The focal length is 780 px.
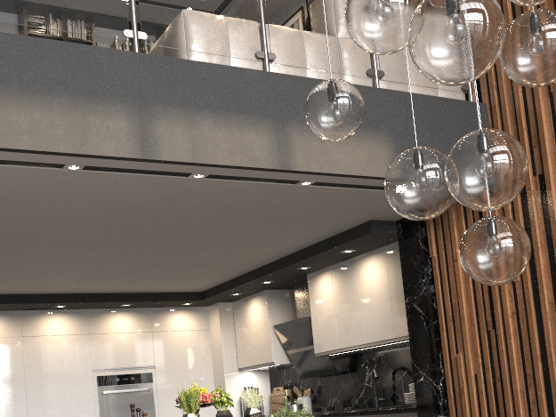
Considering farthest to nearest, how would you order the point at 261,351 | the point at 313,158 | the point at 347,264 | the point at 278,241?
the point at 261,351 → the point at 347,264 → the point at 278,241 → the point at 313,158

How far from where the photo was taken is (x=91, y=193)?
4781 mm

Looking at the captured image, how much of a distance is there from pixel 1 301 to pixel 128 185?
3.81 m

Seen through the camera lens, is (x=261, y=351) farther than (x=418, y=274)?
Yes

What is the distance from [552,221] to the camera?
508cm

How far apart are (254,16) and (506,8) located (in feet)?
5.95

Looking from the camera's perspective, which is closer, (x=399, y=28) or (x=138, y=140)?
(x=399, y=28)

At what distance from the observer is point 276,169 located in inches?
184

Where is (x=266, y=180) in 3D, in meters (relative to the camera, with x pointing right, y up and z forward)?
(-0.07, 0.17, 4.89)

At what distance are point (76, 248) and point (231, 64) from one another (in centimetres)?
220

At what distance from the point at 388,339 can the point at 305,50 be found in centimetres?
270

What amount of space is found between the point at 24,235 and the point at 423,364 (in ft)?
10.3

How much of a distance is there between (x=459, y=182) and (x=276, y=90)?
2.66m

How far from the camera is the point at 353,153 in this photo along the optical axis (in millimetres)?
4993

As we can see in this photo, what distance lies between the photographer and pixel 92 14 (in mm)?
4443

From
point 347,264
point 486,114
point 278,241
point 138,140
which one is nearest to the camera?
point 138,140

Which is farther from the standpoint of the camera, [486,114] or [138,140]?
[486,114]

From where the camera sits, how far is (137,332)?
8.90 metres

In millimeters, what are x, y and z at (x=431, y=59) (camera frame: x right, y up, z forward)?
(369, 354, 1963)

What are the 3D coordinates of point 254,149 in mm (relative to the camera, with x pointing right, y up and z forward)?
(-135, 332, 4634)

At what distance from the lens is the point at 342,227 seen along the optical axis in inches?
250

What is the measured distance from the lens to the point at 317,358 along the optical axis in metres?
7.96

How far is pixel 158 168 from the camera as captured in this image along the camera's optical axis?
175 inches
